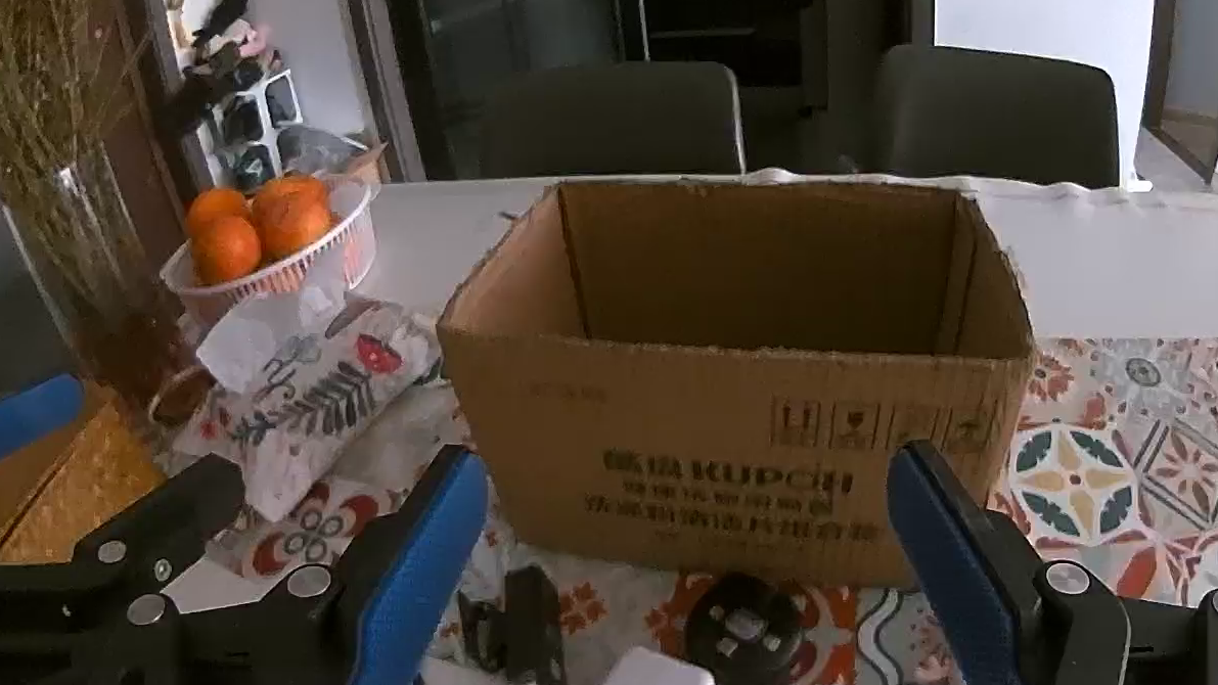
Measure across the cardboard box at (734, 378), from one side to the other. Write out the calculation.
Physical size ≈ 19.6 cm
Opposite edges: (729, 569), (740, 185)
Size in pixels = √((740 - 729)² + (569 - 185)²) = 384 px
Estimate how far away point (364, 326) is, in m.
0.416
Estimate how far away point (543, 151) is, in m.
0.817
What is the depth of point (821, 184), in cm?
32.6
